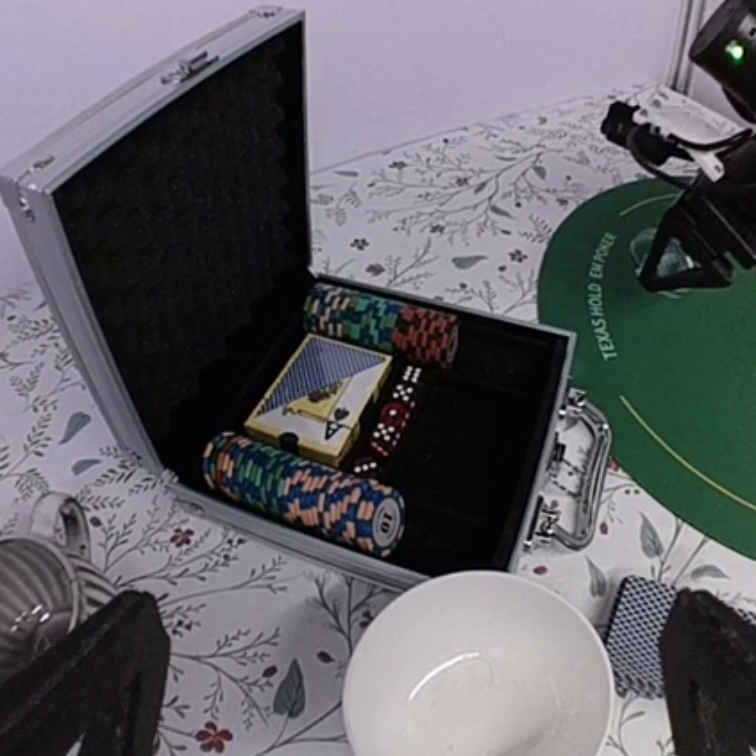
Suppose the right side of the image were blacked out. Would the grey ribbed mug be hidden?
no
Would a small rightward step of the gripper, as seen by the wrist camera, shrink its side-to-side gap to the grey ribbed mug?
no
